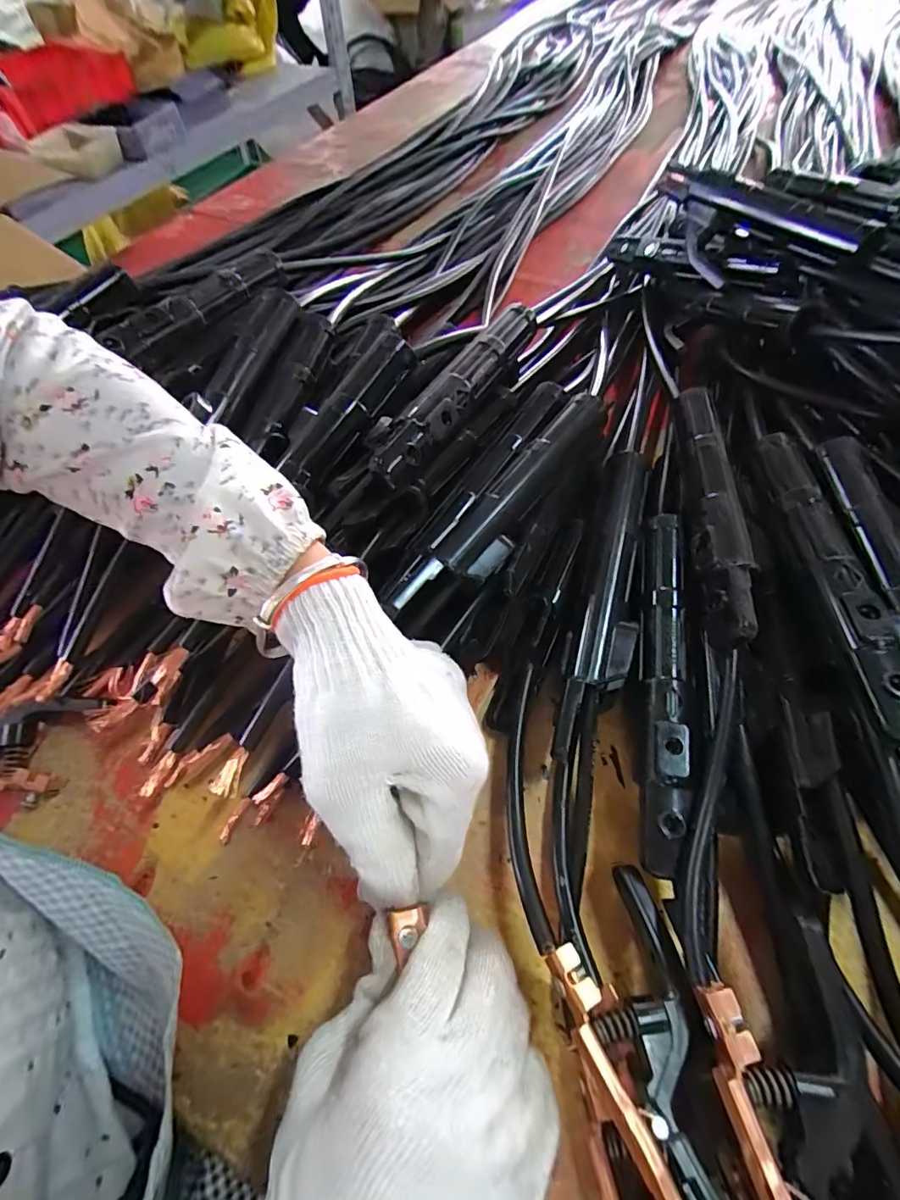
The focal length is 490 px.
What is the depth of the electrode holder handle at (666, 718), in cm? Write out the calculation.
Edges: (666, 513), (666, 880)
True size ≈ 19.3 cm
Size in the image = 880 - 513 = 367 px
Depth = focal length * true size / size in the image = 490 * 19.3 / 367 = 25.8 cm
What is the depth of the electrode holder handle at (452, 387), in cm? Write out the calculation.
Edges: (527, 309), (379, 481)
True size ≈ 14.1 cm
Size in the image = sqrt((527 - 379)^2 + (481 - 309)^2) = 227 px
Depth = focal length * true size / size in the image = 490 * 14.1 / 227 = 30.4 cm
